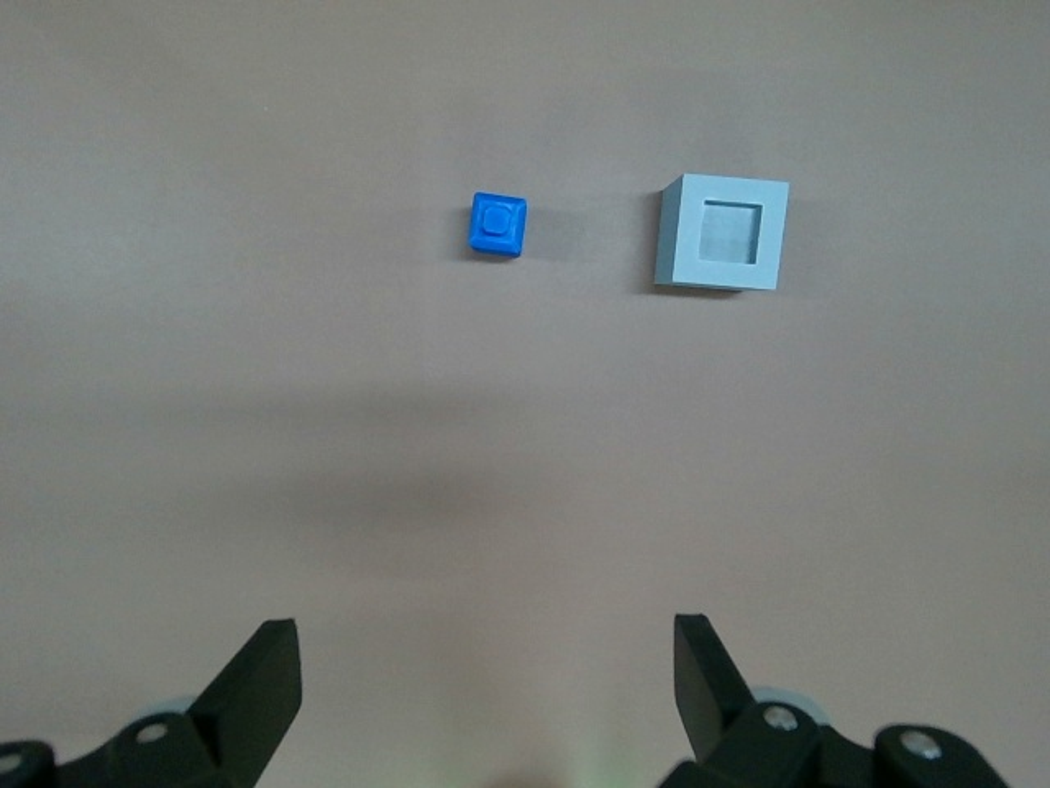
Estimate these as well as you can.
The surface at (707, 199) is 7.5 centimetres above the table.
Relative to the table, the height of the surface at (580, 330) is 0.0 centimetres.
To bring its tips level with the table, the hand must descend 48.0 centimetres.
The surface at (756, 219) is 7.1 centimetres above the table.
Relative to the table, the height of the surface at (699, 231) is 7.5 centimetres.
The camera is 62.5 centimetres above the table.
